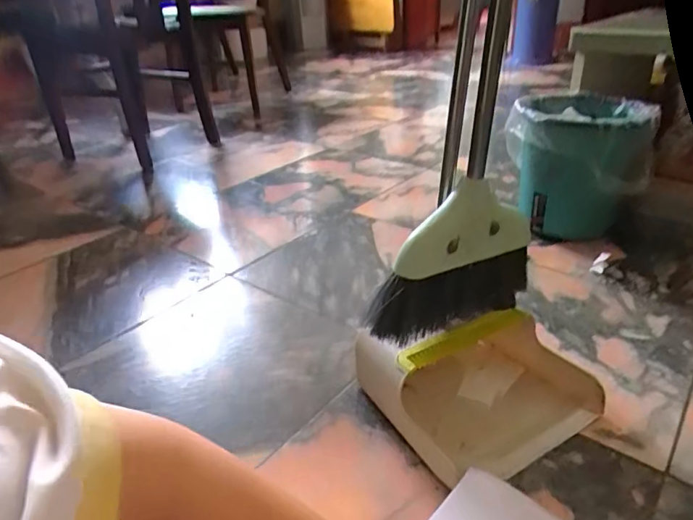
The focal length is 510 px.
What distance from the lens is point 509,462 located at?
67.2cm

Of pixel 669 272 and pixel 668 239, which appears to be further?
pixel 668 239

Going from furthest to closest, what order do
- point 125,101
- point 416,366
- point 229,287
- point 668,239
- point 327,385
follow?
point 125,101 > point 668,239 > point 229,287 > point 327,385 > point 416,366

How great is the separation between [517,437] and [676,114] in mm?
1189

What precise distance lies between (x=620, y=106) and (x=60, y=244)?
63.79 inches

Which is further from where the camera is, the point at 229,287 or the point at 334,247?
the point at 334,247

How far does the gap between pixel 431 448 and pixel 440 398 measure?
0.109 metres

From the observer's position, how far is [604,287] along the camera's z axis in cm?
113.7

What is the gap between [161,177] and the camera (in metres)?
2.101

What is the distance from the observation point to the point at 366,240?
141.2 cm

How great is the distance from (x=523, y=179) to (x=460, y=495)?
1.039m

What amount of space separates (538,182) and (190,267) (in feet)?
3.090

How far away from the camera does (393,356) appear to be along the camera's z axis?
67.7cm

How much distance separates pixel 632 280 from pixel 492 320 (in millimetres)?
600

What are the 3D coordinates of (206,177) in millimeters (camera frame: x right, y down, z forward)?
(-558, -331, 2017)

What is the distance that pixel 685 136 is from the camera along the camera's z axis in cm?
140.0

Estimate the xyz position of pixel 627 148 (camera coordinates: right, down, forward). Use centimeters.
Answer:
(65.7, -26.0, 118.1)

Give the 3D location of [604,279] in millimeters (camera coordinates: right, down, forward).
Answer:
(597, 46, 1170)

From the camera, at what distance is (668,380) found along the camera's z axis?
0.838 metres

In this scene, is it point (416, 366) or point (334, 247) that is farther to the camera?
point (334, 247)

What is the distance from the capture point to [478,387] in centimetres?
80.2

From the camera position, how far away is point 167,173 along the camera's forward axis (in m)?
2.096

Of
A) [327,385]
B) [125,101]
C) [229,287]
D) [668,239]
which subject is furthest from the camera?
[125,101]
